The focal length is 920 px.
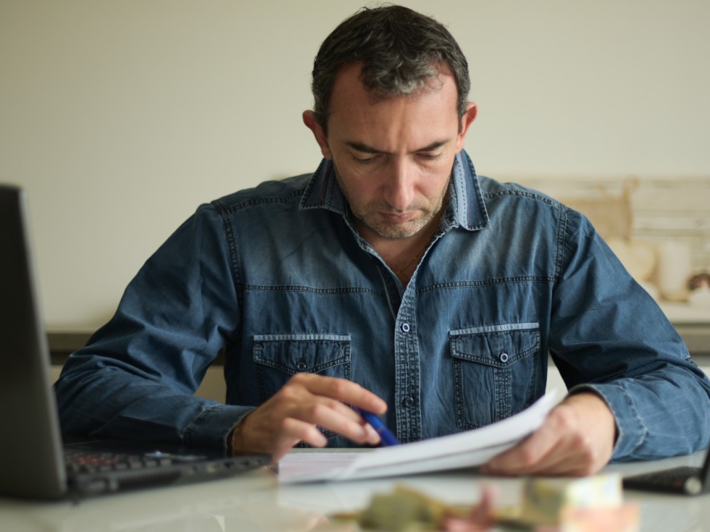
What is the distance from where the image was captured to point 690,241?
9.32 feet

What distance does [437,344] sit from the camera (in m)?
1.59

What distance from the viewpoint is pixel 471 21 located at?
2.98 m

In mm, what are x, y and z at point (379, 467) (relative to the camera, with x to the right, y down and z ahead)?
(26, 212, 962)

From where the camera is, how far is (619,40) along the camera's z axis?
2.98 meters

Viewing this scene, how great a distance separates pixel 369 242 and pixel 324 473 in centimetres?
72

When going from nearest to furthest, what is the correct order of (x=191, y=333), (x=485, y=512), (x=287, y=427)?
(x=485, y=512)
(x=287, y=427)
(x=191, y=333)

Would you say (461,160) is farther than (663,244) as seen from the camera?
No

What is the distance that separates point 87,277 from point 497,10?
1.57 m

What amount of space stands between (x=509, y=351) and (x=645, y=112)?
1.65m

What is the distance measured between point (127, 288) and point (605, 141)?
1.89m

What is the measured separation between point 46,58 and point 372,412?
232cm

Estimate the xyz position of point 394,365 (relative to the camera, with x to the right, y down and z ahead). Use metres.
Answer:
(0.07, 0.17, 1.58)

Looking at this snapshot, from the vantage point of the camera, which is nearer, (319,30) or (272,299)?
(272,299)

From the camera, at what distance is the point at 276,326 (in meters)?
1.61

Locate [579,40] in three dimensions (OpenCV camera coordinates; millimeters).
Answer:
(724, -730, 2978)

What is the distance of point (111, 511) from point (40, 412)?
15 cm

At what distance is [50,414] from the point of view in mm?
796

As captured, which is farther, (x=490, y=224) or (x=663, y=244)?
(x=663, y=244)

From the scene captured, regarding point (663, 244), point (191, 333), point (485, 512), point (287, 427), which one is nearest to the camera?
point (485, 512)

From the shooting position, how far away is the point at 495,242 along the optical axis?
5.39 ft

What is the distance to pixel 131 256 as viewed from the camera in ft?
9.61

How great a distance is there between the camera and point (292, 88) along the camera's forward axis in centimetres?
296
